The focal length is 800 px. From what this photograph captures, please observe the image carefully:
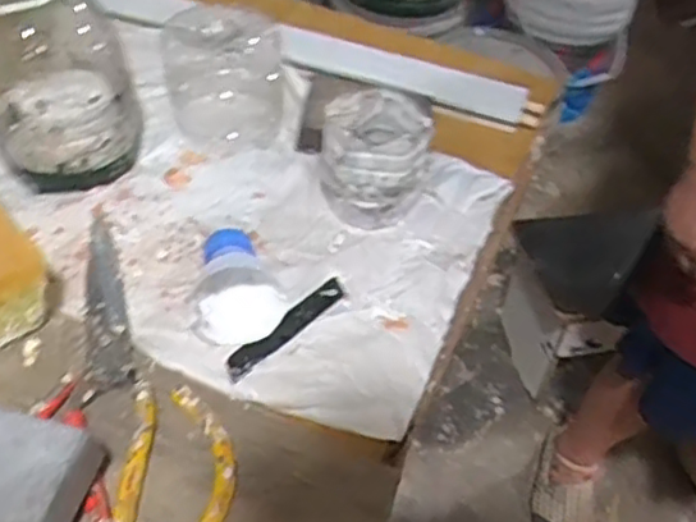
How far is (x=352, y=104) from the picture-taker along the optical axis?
53.5 cm

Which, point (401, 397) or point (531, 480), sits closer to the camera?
point (401, 397)

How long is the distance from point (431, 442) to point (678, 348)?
1.835ft

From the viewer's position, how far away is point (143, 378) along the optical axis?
1.441ft

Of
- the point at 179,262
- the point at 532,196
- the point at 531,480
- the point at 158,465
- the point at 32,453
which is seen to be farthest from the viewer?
the point at 532,196

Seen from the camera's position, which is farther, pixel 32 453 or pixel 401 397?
pixel 401 397

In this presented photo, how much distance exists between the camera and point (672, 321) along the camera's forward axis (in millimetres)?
904

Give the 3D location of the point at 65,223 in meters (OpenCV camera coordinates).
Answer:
(-0.188, -0.025, 0.534)

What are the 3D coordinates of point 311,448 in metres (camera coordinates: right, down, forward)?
(-0.020, 0.101, 0.431)

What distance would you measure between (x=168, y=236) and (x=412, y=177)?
0.550ft

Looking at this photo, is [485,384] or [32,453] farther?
[485,384]

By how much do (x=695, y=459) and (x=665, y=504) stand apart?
9.4cm

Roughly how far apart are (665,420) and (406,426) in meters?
0.708

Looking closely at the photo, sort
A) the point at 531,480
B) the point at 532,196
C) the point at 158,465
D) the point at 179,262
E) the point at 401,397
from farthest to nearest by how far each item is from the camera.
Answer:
the point at 532,196
the point at 531,480
the point at 179,262
the point at 401,397
the point at 158,465

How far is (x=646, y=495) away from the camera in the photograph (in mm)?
1361

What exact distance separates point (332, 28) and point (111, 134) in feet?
0.901

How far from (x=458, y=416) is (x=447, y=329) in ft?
3.136

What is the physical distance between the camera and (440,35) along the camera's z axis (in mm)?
1607

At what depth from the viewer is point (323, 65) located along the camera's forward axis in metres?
0.660

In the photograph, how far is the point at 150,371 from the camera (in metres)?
0.450

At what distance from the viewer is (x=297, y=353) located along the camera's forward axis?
1.578 feet

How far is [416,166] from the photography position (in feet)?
1.736

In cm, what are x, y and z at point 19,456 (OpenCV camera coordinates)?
(-14.8, 8.8, 36.1)
